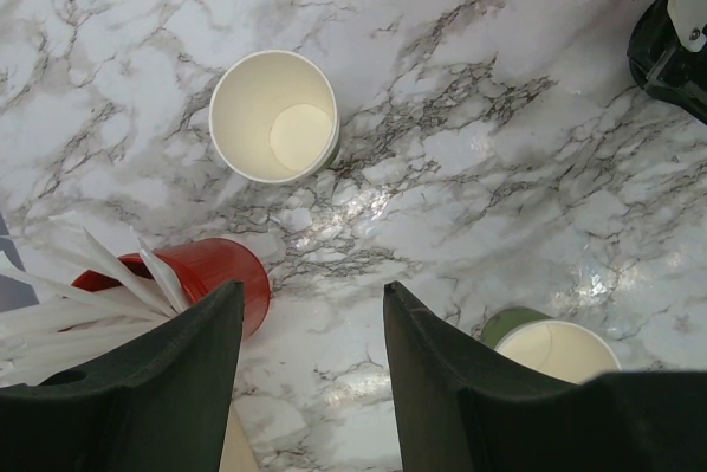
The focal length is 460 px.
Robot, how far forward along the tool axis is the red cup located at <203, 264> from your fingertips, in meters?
Approximately 0.121 meters.
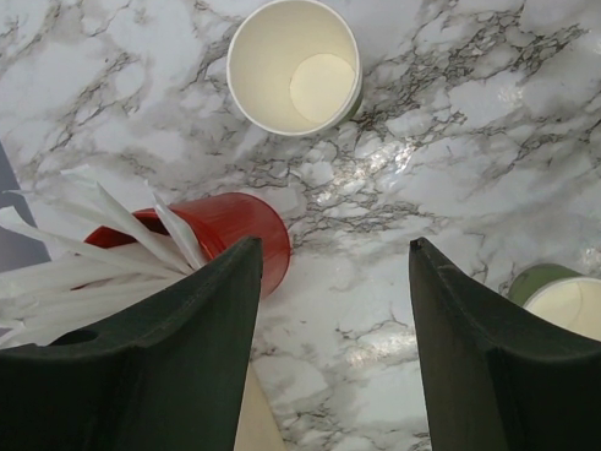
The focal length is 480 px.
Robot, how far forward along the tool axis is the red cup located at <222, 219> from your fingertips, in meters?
Approximately 0.120 meters.
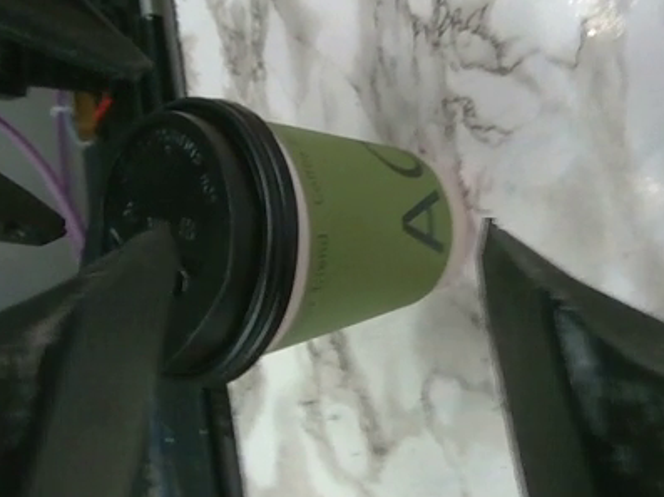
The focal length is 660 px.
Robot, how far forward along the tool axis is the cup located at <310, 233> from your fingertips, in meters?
Approximately 0.024 meters.
